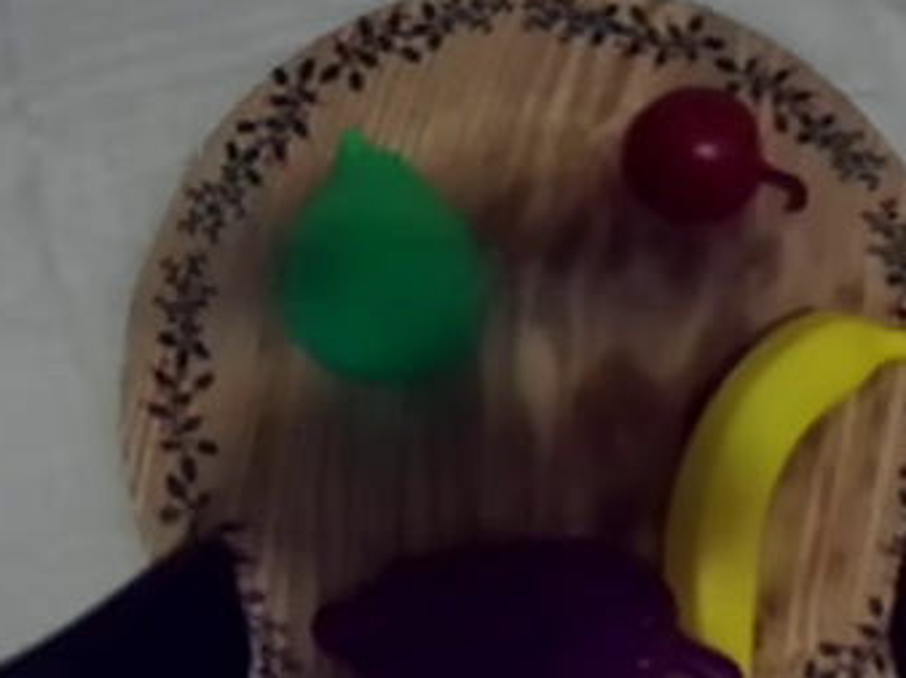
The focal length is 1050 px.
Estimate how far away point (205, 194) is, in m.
0.332
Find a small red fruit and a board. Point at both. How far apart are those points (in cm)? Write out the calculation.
Small red fruit: pixel (695, 148), depth ~ 33.4 cm
Board: pixel (569, 373), depth ~ 35.2 cm
Difference in the image plane ~ 8.4 cm
Depth difference = 35.2 - 33.4 = 1.8 cm
Straight-line distance = sqrt(difference in the image plane**2 + depth difference**2) = sqrt(8.4**2 + 1.8**2) = 8.6 cm
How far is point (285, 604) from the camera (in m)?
0.317
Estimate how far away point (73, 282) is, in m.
0.327
